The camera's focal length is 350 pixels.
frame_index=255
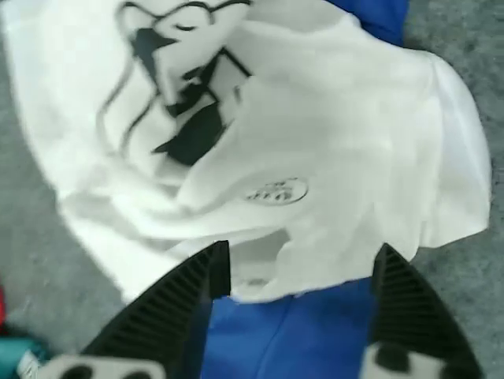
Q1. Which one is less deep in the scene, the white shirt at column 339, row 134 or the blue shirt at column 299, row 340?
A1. the white shirt

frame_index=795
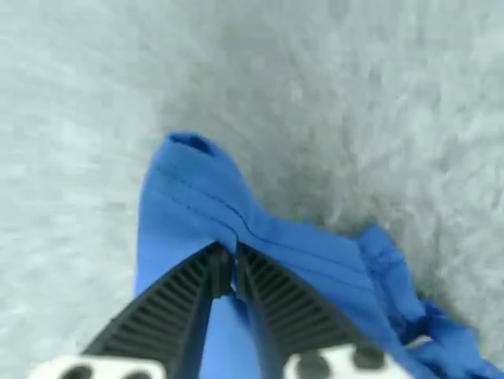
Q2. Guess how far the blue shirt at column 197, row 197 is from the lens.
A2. 122 millimetres or so.

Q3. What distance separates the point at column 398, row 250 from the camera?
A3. I'd say 167 millimetres.

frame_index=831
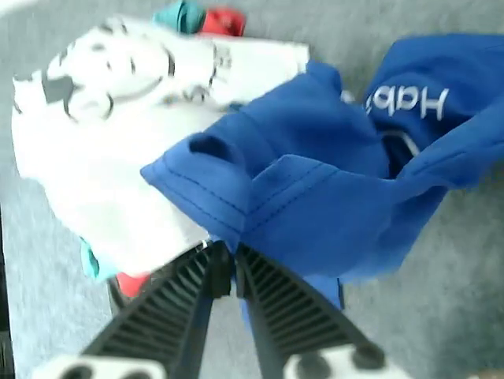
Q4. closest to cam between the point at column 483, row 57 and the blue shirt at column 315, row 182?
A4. I'd say the blue shirt at column 315, row 182.

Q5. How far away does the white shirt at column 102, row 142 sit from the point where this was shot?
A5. The camera is 206 millimetres from the white shirt at column 102, row 142.

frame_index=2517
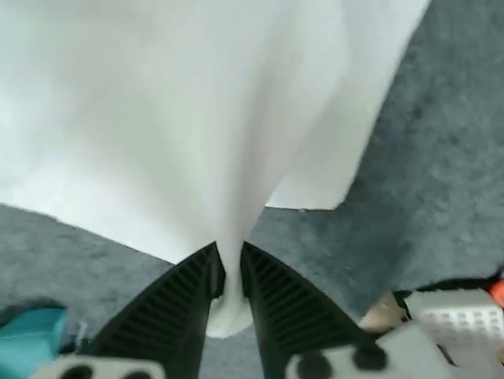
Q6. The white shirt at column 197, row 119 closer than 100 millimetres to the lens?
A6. no

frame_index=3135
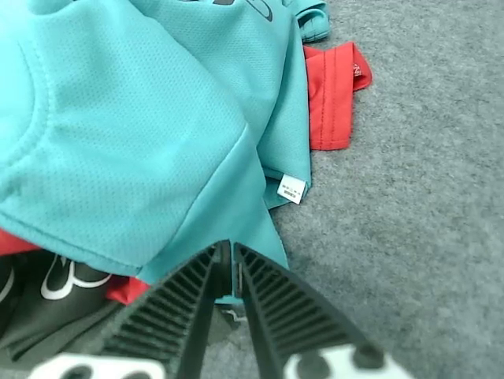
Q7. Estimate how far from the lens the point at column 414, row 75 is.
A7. Somewhere near 251 millimetres.

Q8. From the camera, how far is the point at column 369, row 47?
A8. Roughly 259 millimetres from the viewpoint.

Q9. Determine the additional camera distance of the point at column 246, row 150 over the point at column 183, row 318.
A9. Around 51 millimetres, I think.

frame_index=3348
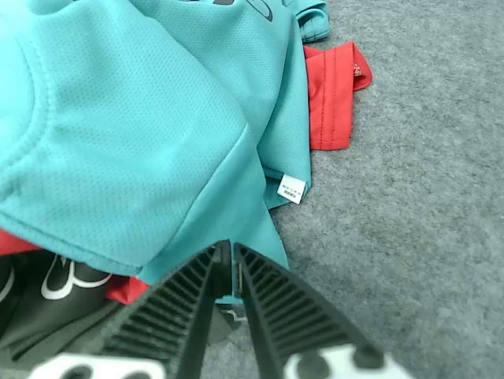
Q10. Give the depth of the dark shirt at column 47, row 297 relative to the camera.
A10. 139 millimetres or so.

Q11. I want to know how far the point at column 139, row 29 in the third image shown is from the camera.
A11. About 245 millimetres.

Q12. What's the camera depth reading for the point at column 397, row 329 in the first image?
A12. It's 86 millimetres away.

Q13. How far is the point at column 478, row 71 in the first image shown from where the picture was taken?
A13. It's about 194 millimetres away.

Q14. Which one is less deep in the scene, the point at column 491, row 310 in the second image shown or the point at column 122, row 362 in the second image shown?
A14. The point at column 122, row 362 in the second image shown, by the look of it.

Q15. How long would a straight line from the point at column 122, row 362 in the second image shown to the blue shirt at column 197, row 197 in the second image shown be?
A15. approx 59 millimetres

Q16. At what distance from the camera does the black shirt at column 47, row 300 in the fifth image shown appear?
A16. It's 138 millimetres away.

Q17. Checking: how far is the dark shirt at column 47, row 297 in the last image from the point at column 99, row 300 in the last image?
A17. That's roughly 19 millimetres.

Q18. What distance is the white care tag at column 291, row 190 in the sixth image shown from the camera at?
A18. It's 193 millimetres away.

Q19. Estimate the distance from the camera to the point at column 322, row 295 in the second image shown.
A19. The camera is 97 millimetres from the point at column 322, row 295 in the second image shown.

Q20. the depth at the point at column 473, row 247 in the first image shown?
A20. 206 millimetres.

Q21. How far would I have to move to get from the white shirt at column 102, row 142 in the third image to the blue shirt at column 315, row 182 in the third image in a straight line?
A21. Looks like 132 millimetres.

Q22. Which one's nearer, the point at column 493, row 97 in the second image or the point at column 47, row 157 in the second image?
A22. Looks like the point at column 493, row 97 in the second image.

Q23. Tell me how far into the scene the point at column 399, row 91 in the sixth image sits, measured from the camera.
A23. That's 244 millimetres.

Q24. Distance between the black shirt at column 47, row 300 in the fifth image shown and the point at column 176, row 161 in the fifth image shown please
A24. The distance is about 77 millimetres.

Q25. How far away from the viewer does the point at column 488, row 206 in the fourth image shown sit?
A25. 203 millimetres or so.

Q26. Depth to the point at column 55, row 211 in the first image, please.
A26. I'd estimate 243 millimetres.

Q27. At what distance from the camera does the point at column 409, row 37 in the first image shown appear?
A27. The camera is 197 millimetres from the point at column 409, row 37 in the first image shown.

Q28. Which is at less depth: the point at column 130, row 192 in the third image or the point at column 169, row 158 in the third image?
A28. That's the point at column 169, row 158 in the third image.

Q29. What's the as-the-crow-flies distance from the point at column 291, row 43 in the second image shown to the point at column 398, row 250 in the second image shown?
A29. Roughly 107 millimetres.

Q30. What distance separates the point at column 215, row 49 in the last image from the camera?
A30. 178 millimetres from the camera.

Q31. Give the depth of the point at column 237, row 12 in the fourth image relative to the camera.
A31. That's 138 millimetres.

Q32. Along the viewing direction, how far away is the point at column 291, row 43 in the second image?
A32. 160 millimetres or so.

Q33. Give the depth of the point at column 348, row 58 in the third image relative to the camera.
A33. The point at column 348, row 58 in the third image sits about 295 millimetres away.

